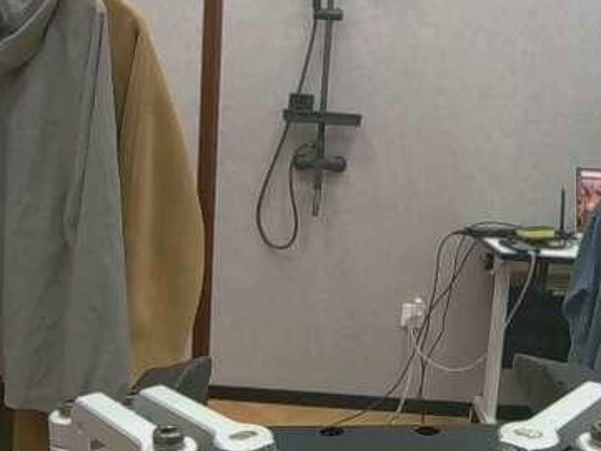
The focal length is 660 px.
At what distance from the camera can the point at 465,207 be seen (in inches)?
94.57

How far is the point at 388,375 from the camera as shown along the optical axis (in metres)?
2.503

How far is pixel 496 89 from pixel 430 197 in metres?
0.456

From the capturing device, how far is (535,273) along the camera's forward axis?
6.409 feet

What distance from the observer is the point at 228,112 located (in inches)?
93.81

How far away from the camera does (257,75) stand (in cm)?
238.1

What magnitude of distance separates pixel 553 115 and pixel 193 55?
131.6 cm

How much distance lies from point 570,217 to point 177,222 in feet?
5.896

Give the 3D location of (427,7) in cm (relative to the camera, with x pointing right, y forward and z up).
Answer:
(45.1, 231.7, 77.5)

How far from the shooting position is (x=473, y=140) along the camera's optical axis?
236.9 cm

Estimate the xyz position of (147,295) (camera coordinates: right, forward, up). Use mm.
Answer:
(-228, 999, -105)

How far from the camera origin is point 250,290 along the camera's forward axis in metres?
2.488

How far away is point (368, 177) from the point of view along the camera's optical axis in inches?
94.79

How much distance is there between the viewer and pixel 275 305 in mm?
2491

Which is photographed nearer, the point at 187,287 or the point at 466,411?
the point at 187,287

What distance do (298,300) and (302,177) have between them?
0.462 metres

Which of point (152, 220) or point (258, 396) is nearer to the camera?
point (152, 220)

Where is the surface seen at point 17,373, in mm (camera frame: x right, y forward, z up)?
(-395, 939, -208)

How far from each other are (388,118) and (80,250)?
1.643 metres

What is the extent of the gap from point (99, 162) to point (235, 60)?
155.7 cm
